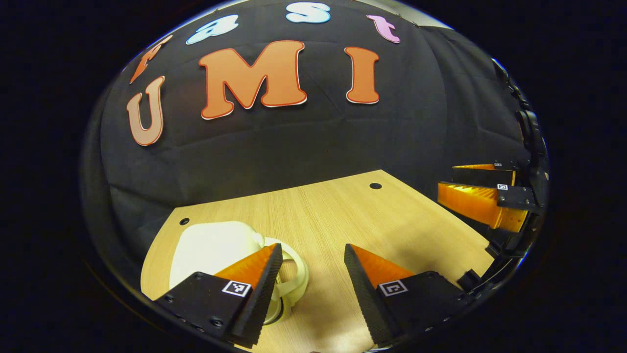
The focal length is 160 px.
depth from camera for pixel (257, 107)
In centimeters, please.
46.0 cm
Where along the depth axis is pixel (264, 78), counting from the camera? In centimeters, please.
40.2 cm
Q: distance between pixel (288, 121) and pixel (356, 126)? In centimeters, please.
27.6 cm
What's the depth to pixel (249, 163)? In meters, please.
0.567 m
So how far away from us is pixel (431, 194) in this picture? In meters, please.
0.647 m
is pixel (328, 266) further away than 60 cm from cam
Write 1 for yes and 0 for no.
0
